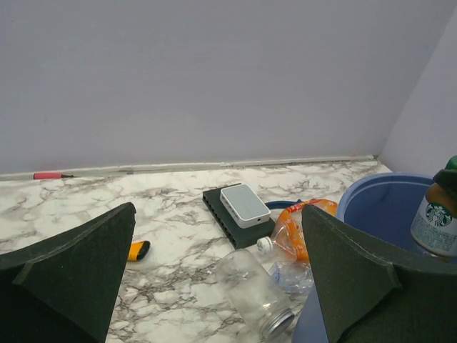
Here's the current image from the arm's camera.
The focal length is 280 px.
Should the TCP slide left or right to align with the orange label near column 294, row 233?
Right.

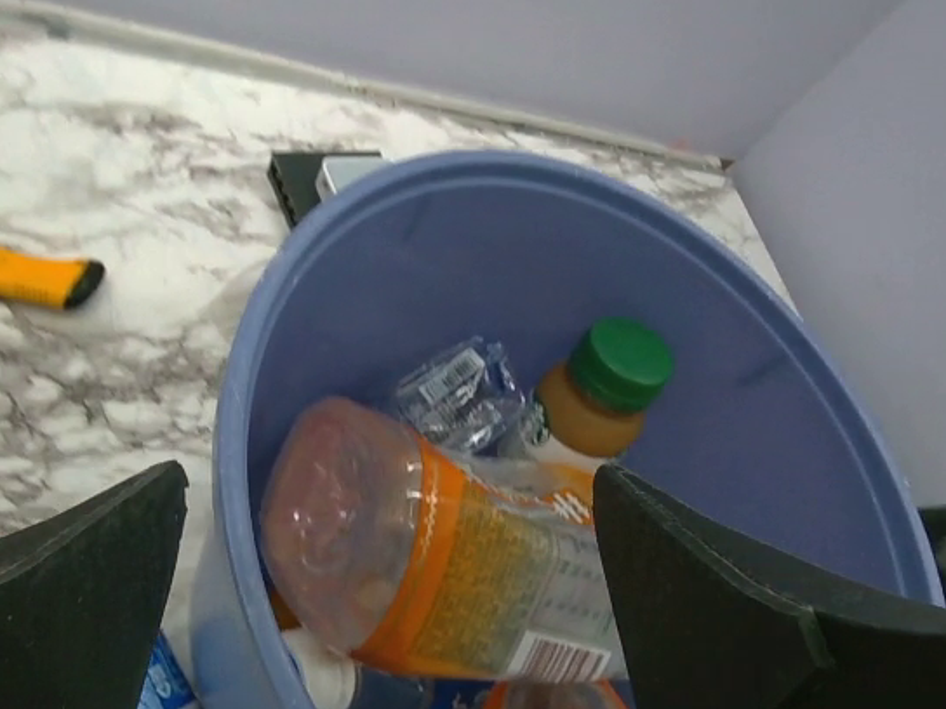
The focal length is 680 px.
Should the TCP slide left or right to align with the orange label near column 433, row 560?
Right.

